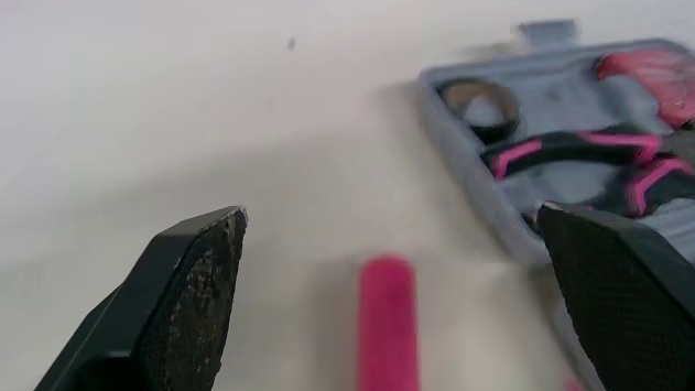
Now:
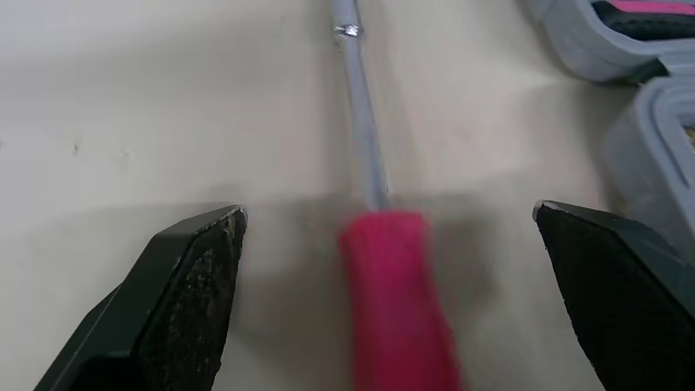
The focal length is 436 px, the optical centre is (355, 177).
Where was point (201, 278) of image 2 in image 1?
on the gripper
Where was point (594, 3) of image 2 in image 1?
[522, 214]
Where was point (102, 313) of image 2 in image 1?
on the gripper
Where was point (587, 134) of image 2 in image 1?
[541, 307]
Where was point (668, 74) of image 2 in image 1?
hidden
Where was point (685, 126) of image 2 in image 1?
hidden
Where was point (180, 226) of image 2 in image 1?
on the gripper
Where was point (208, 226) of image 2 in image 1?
on the gripper
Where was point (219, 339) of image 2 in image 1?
on the gripper
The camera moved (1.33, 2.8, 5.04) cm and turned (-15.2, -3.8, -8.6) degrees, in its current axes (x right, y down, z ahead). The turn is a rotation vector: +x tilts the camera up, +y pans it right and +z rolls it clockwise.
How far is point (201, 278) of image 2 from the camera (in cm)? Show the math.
Same point in image 1: it moves with the camera, so can't triangulate
Depth ~ 7.3 cm
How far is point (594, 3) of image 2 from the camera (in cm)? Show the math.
Same point in image 1: (522, 214)
Lens distortion: small
Corrected for the turn = (522, 214) rotated by (15.2, 3.8, 8.6) degrees = (558, 125)
Shift in y = 125 - 3 = 122 px
Pixels from centre = 125 - 177 = -52 px
Depth = (focal length * move down - pixels from centre * move ahead) / shift = (436 * 2.8 - (-52) * 5.04) / 122 = (1220.8 - (-262.08)) / 122 = 1482.88 / 122 = 12.2 cm
